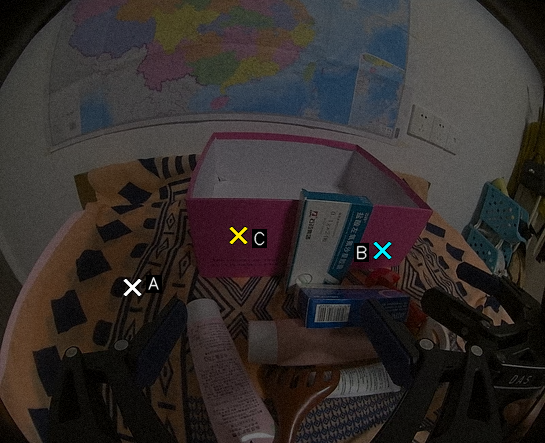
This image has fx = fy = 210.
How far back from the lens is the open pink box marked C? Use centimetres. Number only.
20
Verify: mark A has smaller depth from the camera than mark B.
Yes.
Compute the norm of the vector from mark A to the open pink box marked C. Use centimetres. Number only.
15
